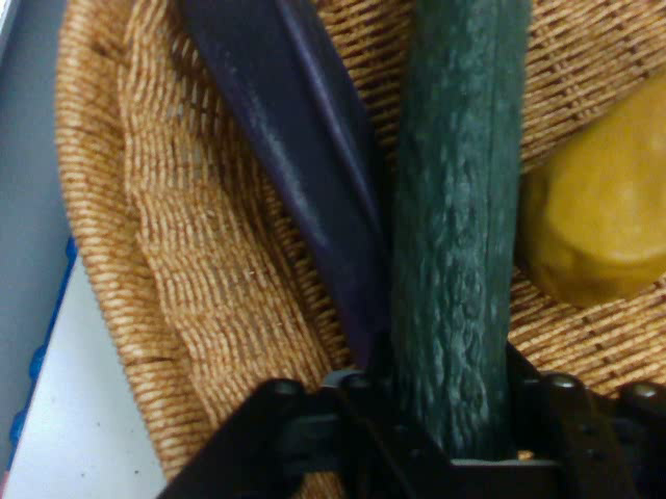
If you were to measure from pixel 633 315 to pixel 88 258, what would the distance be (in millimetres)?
181

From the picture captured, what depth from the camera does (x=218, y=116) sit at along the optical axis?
23.4 centimetres

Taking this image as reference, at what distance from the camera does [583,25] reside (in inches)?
9.15

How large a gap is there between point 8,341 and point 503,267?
49.4cm

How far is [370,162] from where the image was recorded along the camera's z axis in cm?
19.7

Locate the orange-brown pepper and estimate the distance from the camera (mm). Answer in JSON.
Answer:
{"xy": [604, 208], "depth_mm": 176}

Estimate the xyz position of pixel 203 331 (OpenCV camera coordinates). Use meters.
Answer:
(-0.043, 0.027, 0.206)

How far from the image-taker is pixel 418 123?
151 millimetres

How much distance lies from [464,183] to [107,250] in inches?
3.98

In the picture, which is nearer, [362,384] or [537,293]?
[362,384]

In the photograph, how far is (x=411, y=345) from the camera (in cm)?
14.8

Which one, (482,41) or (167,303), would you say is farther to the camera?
(167,303)

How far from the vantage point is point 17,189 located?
0.481 metres

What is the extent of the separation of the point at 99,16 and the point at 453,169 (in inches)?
4.78

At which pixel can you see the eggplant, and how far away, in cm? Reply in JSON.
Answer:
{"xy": [301, 155], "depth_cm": 19.6}

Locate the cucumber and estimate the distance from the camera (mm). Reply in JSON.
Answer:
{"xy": [457, 229], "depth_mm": 146}

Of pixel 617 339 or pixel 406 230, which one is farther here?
pixel 617 339

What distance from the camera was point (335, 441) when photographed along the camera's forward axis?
0.428ft

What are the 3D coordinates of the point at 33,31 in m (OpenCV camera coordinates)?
(-0.207, -0.151, 0.439)

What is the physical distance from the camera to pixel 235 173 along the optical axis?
23.8 cm
